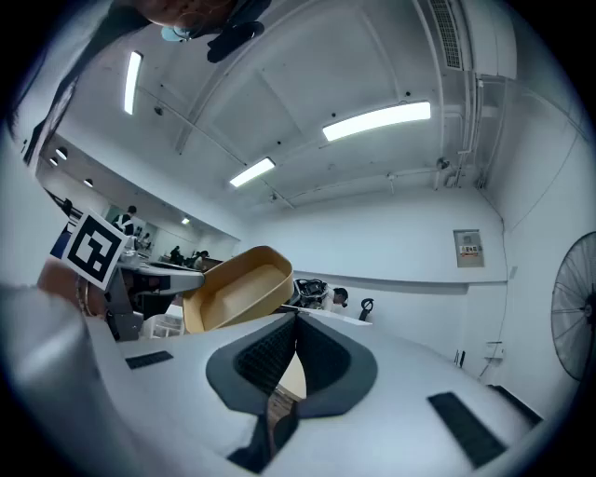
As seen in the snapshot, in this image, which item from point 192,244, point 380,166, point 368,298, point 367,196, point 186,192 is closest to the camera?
point 368,298

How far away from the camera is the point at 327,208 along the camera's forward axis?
9.498 feet

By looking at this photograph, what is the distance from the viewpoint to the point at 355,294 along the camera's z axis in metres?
2.064

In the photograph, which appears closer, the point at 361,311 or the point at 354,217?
the point at 361,311

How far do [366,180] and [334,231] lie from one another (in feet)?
3.528

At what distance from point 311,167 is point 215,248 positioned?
484.0 centimetres

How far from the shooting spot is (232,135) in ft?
7.066

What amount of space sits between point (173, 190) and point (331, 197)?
13.139 feet

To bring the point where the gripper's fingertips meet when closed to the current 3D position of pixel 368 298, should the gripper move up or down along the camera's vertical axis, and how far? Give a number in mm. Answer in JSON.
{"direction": "down", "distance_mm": 732}

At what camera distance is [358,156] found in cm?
202.5

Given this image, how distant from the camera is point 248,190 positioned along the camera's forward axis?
3.606m

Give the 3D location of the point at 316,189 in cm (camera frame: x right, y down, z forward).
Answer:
(34.5, -98.2, 265.6)

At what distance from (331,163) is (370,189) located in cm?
85.3

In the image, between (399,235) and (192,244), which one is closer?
(399,235)

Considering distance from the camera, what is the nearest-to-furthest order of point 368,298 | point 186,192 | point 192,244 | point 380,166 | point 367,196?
point 368,298, point 380,166, point 367,196, point 186,192, point 192,244

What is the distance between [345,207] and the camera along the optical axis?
8.685 ft

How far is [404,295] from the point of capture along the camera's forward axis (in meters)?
1.634

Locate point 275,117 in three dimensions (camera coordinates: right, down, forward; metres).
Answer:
(-0.365, -1.905, 1.776)

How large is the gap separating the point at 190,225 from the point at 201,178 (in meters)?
2.481

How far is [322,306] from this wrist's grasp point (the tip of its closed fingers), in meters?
1.828

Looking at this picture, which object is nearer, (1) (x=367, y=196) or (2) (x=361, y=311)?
(2) (x=361, y=311)

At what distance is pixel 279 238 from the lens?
342.8 centimetres

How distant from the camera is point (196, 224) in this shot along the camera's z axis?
16.074 feet

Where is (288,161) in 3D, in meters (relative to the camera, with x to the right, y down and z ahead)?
(-0.196, -1.481, 2.463)

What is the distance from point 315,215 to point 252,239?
213.0 cm

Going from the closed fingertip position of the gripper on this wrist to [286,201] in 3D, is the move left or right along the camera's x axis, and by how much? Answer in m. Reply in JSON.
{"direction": "left", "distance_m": 0.283}

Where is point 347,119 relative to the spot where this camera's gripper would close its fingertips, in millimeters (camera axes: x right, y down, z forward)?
(531, -1330, 1074)
